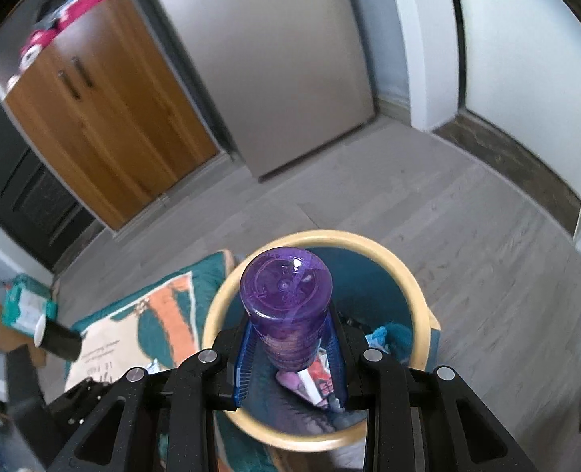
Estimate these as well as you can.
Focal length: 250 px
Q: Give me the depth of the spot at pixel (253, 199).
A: 32.7 inches
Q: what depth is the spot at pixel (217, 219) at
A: 32.7 inches
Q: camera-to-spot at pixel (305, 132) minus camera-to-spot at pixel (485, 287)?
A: 15.0 inches
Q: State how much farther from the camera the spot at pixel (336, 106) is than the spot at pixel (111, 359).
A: 18.0 inches
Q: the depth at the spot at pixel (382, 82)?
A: 32.0 inches
